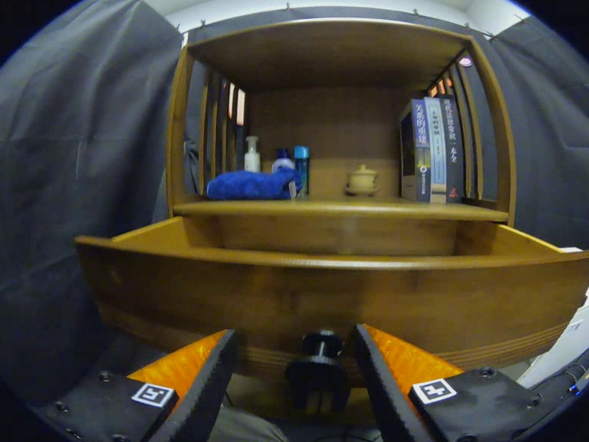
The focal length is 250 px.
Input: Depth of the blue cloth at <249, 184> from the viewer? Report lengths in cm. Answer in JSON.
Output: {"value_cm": 47.0}
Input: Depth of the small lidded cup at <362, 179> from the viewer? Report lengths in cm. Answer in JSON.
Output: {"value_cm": 58.0}
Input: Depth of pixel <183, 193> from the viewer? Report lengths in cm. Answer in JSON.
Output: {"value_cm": 39.9}
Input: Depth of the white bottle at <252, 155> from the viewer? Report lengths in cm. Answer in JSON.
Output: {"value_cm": 66.4}
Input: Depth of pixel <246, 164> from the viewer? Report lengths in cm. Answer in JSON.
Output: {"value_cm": 66.9}
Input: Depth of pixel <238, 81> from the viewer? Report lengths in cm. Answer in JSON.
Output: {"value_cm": 57.2}
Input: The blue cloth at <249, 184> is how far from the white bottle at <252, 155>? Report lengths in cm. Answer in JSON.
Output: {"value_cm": 23.6}
